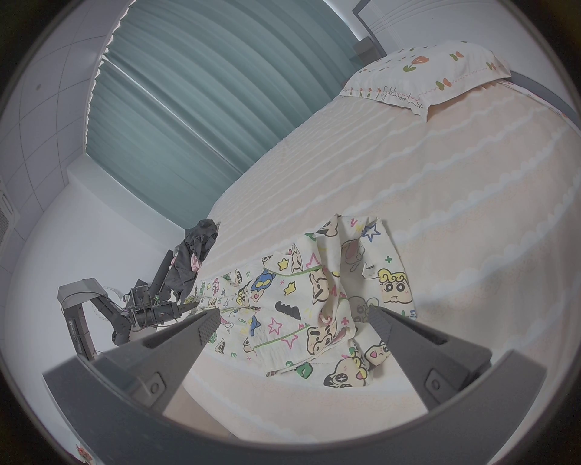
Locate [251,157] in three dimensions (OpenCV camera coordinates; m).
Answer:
(-0.405, -0.787, 1.507)

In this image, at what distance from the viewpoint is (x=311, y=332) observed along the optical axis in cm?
15.6

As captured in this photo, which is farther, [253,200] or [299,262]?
[253,200]

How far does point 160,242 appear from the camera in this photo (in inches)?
80.53

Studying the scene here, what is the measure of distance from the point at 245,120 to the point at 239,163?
0.46 metres

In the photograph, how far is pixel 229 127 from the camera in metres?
1.27

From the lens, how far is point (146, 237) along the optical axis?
1885 mm

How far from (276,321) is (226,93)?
166.6 centimetres

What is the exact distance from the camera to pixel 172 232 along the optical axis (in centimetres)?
224.1

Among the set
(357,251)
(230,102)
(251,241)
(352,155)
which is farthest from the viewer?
(230,102)

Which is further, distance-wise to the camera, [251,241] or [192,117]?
[192,117]

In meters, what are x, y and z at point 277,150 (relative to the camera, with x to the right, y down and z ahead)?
(-0.080, -0.537, 0.943)

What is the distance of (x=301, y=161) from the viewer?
0.52 meters

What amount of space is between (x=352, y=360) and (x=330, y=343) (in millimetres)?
27

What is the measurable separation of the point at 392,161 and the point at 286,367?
348mm

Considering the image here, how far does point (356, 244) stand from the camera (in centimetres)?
20.0

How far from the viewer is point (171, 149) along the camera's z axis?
138.6 cm

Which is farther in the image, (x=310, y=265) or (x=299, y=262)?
(x=299, y=262)

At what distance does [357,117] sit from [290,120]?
1036 millimetres

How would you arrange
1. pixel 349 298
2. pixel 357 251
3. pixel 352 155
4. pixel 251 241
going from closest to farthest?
1. pixel 349 298
2. pixel 357 251
3. pixel 352 155
4. pixel 251 241

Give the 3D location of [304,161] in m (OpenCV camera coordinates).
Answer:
(0.047, -0.240, 0.500)

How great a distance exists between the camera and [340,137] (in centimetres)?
42.3

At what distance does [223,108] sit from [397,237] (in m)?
1.67
